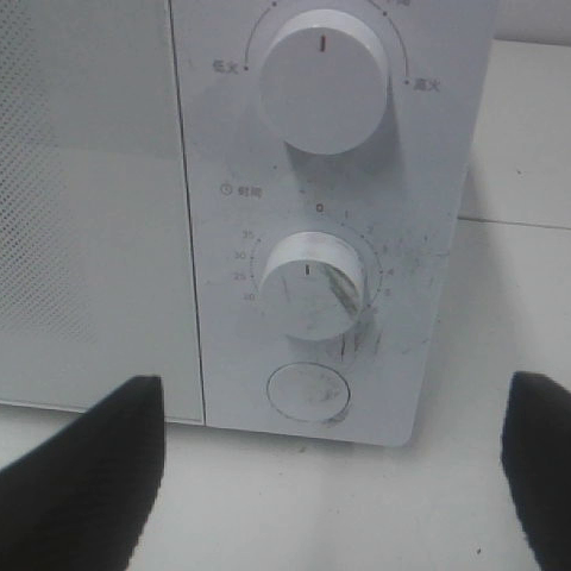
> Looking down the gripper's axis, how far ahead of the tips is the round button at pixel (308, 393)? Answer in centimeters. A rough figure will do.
12 centimeters
